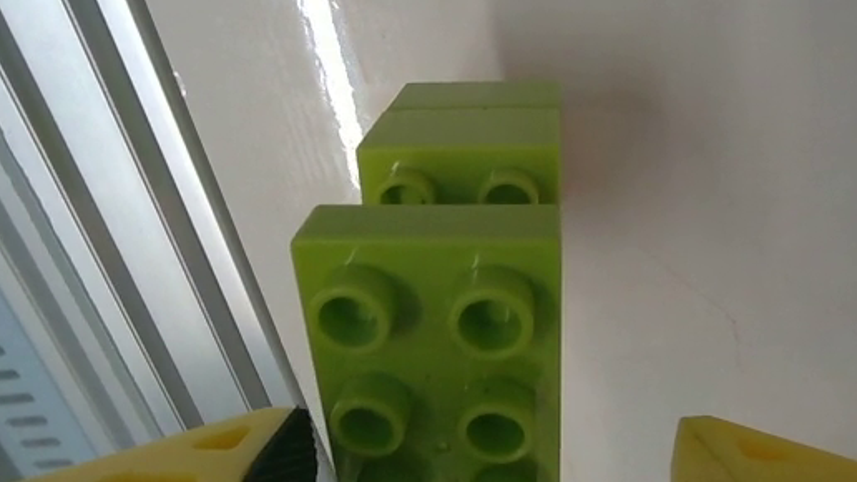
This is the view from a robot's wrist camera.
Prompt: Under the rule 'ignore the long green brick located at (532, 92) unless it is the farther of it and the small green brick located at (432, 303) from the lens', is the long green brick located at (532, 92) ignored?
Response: No.

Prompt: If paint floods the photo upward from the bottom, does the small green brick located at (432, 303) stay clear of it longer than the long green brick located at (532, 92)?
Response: No.

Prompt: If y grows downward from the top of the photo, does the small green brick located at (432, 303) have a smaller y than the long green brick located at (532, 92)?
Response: No.

